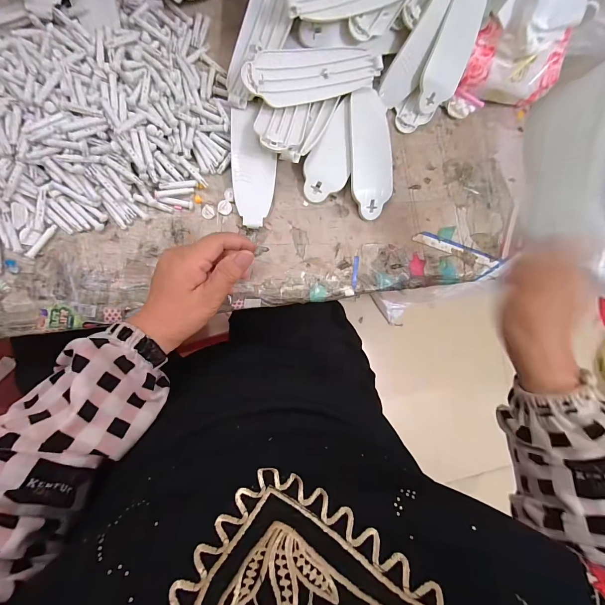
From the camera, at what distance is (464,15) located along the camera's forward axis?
360mm

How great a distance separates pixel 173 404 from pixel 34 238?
0.21m

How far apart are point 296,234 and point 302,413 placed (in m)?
0.20

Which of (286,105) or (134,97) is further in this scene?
(286,105)

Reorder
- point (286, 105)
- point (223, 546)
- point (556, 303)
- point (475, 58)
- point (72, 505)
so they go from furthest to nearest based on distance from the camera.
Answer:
point (475, 58), point (286, 105), point (556, 303), point (72, 505), point (223, 546)

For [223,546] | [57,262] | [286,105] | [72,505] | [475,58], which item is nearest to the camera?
[223,546]

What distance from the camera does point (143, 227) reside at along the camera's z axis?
0.32m

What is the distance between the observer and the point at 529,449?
29.0 centimetres

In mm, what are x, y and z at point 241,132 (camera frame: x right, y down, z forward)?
(-67, -188, 339)

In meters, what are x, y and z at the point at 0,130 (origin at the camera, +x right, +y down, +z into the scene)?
(-0.287, -0.163, 0.291)

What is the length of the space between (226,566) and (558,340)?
316 millimetres

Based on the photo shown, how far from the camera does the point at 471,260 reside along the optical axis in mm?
401

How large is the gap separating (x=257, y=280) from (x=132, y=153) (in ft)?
0.57

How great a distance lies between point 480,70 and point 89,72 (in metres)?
0.45

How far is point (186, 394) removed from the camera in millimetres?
289

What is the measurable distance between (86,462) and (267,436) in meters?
0.14

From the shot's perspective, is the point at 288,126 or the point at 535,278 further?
the point at 288,126

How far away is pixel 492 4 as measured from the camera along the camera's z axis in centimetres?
38.6

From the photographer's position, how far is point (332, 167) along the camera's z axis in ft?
1.17

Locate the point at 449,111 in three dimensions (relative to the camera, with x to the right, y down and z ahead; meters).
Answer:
(0.199, -0.259, 0.417)

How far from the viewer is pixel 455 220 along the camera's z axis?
0.41 m

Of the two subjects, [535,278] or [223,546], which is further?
[535,278]

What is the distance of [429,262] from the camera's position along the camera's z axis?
389 millimetres
